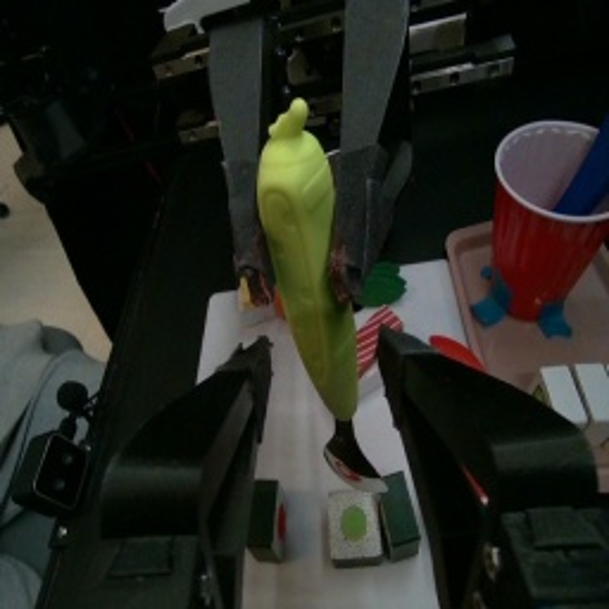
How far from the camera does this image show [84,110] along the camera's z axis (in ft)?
1.912

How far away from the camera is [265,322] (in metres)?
0.410

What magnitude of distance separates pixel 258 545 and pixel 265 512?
0.057 feet

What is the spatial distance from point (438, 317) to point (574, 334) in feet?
0.387

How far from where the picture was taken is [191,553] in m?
0.069

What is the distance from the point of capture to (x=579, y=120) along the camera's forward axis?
0.492m

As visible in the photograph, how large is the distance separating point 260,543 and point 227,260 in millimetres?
278

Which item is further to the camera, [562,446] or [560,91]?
[560,91]

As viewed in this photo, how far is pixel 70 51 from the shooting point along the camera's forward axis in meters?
0.563

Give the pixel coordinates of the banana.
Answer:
(310, 274)

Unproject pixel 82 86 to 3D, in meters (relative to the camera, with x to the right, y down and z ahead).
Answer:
(-0.352, -0.254, 0.579)

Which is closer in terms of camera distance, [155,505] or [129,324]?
[155,505]

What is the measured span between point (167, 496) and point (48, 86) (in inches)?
25.21

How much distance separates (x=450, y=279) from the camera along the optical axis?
0.393 m

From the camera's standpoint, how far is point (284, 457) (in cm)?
33.1

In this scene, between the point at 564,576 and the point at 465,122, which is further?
the point at 465,122

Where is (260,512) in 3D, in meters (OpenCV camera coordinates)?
(-0.034, 0.116, 0.275)

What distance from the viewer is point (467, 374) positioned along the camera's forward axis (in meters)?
0.100
